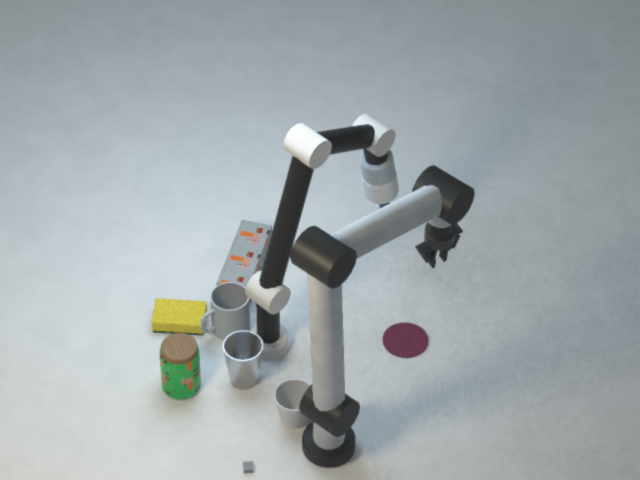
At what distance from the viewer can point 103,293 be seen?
174.26 inches

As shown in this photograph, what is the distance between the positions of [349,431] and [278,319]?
0.302m

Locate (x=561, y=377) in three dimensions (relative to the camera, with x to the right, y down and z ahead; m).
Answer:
(0.521, 0.297, 4.269)

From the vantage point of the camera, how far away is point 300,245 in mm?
3663

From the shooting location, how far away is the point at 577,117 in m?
4.852

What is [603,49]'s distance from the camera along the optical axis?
5.033m

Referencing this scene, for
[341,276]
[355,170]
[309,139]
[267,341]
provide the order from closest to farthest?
[341,276] → [309,139] → [267,341] → [355,170]

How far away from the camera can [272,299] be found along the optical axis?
4.156 m

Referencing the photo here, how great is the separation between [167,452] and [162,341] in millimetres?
233

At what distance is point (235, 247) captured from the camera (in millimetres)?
4428

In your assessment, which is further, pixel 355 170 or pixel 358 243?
pixel 355 170

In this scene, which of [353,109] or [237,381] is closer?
[237,381]

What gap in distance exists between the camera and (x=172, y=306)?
435.5cm

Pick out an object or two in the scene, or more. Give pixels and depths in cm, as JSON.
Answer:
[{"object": "jar", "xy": [180, 366], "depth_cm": 413.3}]

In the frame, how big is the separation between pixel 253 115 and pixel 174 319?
2.366 feet

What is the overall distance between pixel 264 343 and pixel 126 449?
0.389 meters

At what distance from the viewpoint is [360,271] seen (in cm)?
448.2

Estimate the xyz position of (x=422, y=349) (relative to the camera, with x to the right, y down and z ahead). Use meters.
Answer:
(0.224, 0.239, 4.316)
